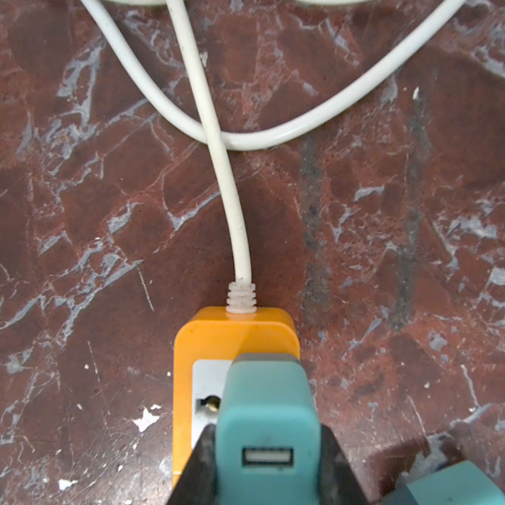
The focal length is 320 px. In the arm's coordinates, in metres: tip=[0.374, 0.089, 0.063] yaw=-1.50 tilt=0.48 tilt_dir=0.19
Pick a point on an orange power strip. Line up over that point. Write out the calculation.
Orange power strip: at (238, 331)
Going straight down, the gripper lands at: (258, 439)
Gap right in the image: about -0.009 m
Gap up in the image: about 0.024 m
Image right, in the arm's axes = (cos(yaw), sin(yaw)) = (cos(-1.50), sin(-1.50)) = (0.071, -0.997)
Image up, in the arm's axes = (-sin(yaw), cos(yaw)) = (0.997, 0.071)
Move = gap right * image right + gap up * image up = -0.009 * (0.071, -0.997) + 0.024 * (0.997, 0.071) = (0.023, 0.011) m
Target = tip + move = (0.374, 0.089) + (0.023, 0.011) = (0.397, 0.100) m
Distance to move = sqrt(0.023^2 + 0.011^2) = 0.025 m
Already lined up (within 0.02 m)? 0.025 >= 0.02, so no
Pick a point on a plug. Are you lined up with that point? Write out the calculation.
Plug: at (265, 403)
Going straight down, the gripper lands at: (258, 439)
Gap right in the image: about 0.002 m
Gap up in the image: about 0.017 m
Image right, in the arm's axes = (cos(yaw), sin(yaw)) = (cos(-1.50), sin(-1.50)) = (0.071, -0.997)
Image up, in the arm's axes = (-sin(yaw), cos(yaw)) = (0.997, 0.071)
Move = gap right * image right + gap up * image up = 0.002 * (0.071, -0.997) + 0.017 * (0.997, 0.071) = (0.017, -0.001) m
Target = tip + move = (0.374, 0.089) + (0.017, -0.001) = (0.391, 0.088) m
Distance to move = sqrt(0.017^2 + (-0.001)^2) = 0.017 m
Lined up (within 0.02 m)? 0.017 < 0.02, so yes
